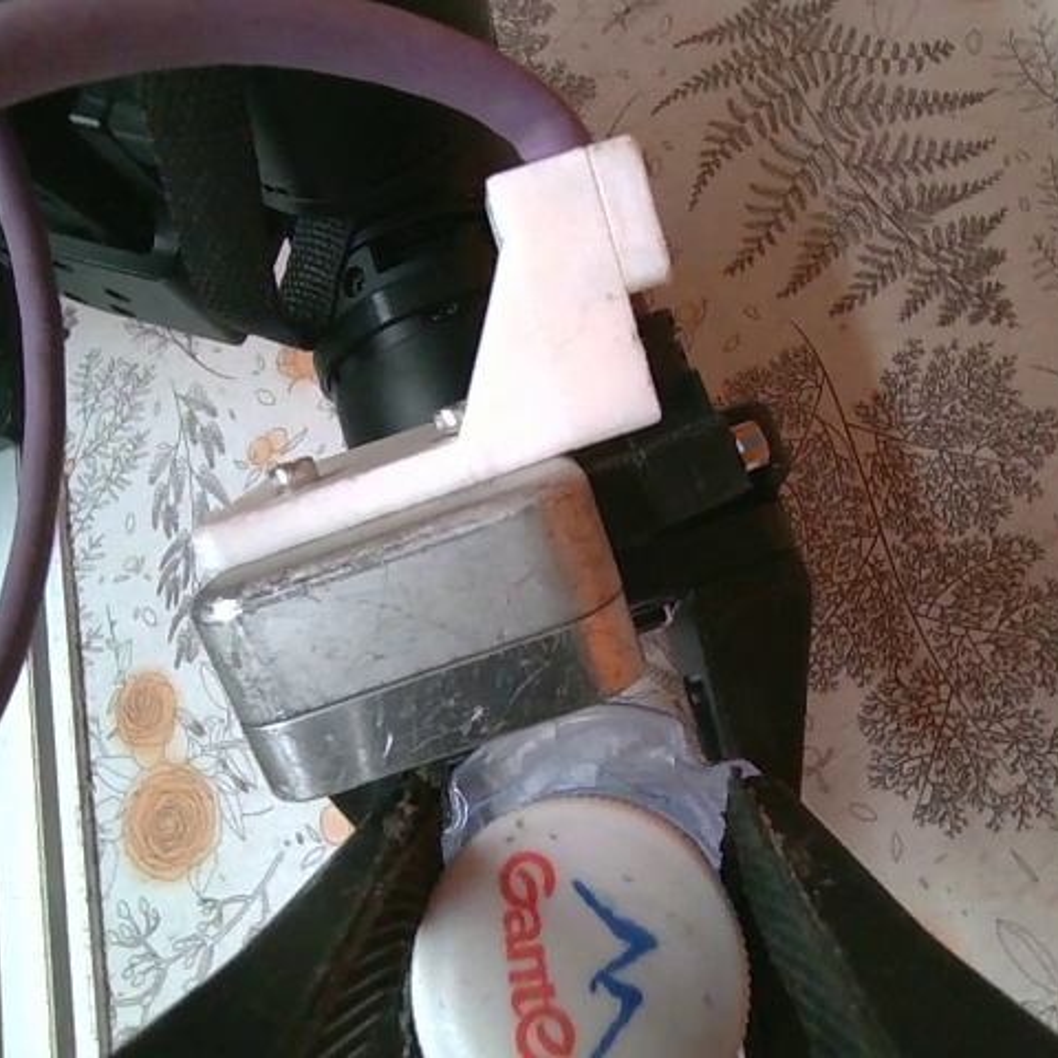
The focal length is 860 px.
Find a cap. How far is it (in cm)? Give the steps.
Pixel: (576, 935)
Opposite edges: (422, 927), (737, 927)
Apparent size = 737 - 422 = 315 px
Physical size ~ 3.0 cm
Depth = focal length * physical size / apparent size = 860 * 3.0 / 315 = 8.2 cm
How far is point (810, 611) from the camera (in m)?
0.145
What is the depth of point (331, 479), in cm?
9.1
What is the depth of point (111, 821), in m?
0.305
